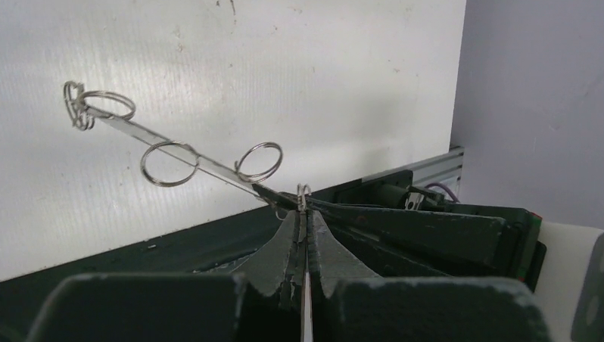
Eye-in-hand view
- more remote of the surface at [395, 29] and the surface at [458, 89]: the surface at [458, 89]
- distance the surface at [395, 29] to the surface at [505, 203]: 448 millimetres
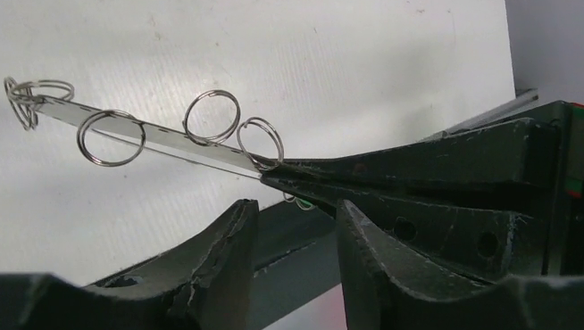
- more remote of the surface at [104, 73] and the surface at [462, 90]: the surface at [462, 90]
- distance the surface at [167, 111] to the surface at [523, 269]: 314 millimetres
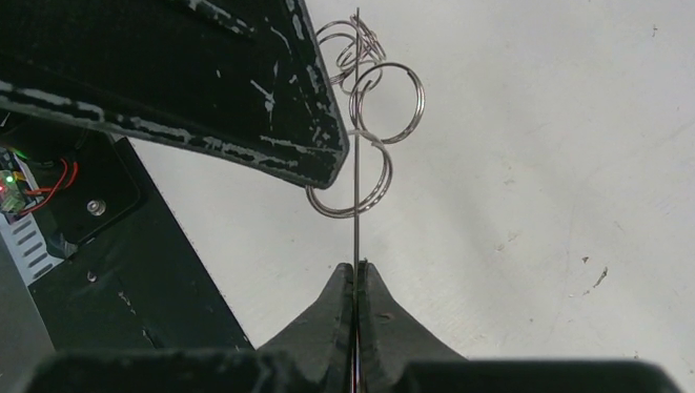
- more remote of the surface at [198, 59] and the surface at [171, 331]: the surface at [171, 331]
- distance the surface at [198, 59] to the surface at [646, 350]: 341 millimetres
